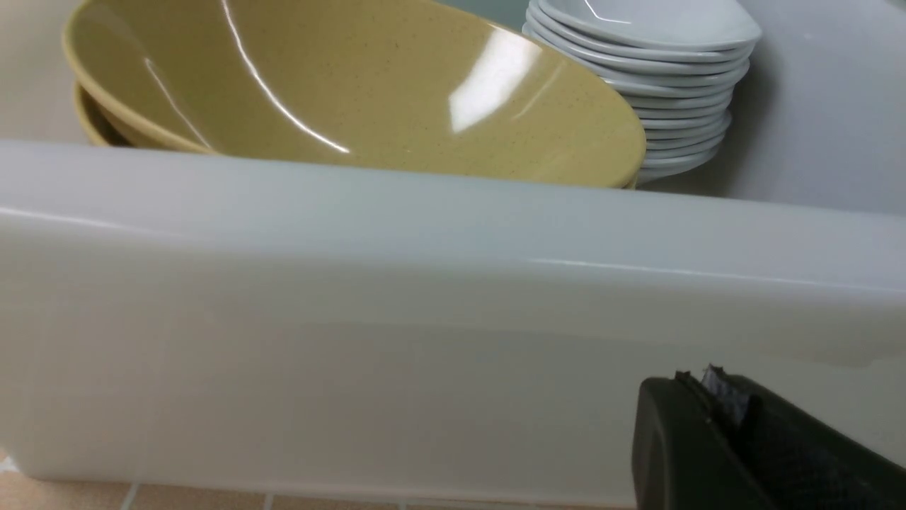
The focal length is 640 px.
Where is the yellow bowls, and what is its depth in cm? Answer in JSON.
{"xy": [369, 93], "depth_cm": 34.9}
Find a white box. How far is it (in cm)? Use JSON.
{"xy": [424, 297], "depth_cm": 12.5}
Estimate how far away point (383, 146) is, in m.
0.349
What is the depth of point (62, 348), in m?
0.148
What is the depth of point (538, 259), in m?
0.125
